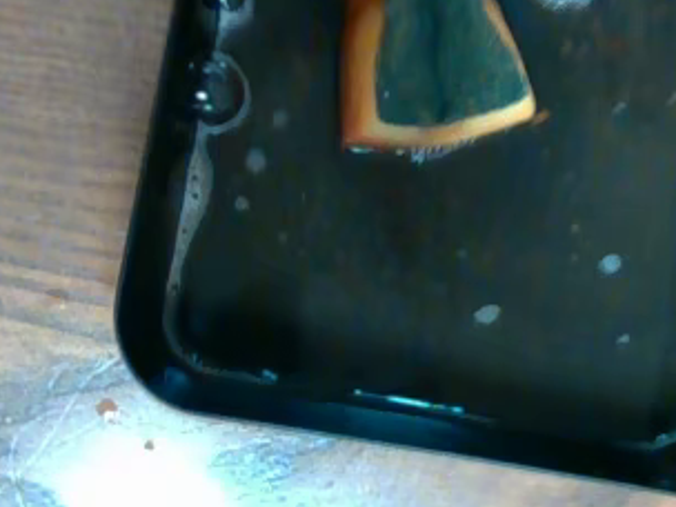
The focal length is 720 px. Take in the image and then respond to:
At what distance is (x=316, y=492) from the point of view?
218 mm

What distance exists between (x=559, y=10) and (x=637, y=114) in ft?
0.136

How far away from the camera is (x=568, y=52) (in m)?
0.235

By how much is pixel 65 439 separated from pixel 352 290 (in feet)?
0.320

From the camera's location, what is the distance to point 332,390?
0.219 m

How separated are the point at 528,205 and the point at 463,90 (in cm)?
4.7

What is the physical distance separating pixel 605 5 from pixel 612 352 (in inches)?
4.34

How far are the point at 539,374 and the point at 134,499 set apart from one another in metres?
0.130

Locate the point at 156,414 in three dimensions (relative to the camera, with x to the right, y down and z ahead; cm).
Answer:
(-5.5, 4.9, 21.4)

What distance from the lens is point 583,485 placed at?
228 mm

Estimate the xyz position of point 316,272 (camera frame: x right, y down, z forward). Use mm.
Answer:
(-7, 6, 220)

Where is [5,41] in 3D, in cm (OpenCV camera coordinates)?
(-10.0, -6.4, 21.9)

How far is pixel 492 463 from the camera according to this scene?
0.217m

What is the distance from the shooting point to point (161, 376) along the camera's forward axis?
20.6 centimetres

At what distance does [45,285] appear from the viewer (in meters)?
0.214

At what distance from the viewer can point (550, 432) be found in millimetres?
225

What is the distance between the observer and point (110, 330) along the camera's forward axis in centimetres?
21.5

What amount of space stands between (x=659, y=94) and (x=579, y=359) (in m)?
0.089
